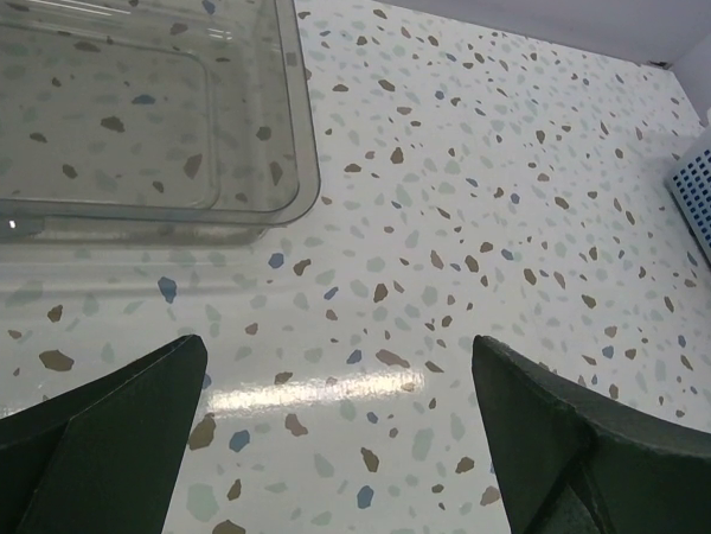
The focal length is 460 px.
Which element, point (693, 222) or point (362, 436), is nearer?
point (362, 436)

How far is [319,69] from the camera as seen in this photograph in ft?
1.671

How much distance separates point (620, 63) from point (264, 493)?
842 mm

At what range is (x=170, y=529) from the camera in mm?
288

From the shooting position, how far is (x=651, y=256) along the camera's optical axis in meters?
0.571

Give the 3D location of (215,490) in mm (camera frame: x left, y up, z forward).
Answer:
(93, -148, 305)

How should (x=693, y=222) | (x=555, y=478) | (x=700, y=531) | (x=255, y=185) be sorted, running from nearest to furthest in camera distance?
1. (x=700, y=531)
2. (x=555, y=478)
3. (x=255, y=185)
4. (x=693, y=222)

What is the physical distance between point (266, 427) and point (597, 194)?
1.644ft

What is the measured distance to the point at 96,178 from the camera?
369 millimetres

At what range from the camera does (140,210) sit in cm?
27.6

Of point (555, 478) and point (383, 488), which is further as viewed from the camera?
point (383, 488)

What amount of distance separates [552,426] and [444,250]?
1.241 ft

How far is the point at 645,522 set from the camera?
0.199 ft

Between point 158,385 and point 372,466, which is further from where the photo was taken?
point 372,466

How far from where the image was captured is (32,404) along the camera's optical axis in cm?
29.1

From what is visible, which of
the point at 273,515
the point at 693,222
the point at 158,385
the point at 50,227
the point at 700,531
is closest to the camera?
the point at 700,531

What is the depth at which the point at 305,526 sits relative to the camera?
0.314m

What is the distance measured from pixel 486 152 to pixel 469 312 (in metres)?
0.215

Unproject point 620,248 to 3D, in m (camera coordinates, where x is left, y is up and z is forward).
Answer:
(-0.324, 0.022, 0.556)

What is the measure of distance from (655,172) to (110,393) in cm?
76.1

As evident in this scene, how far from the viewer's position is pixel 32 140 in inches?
14.31

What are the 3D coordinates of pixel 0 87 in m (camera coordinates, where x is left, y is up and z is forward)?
(0.287, 0.145, 0.374)

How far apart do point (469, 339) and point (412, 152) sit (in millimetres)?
212
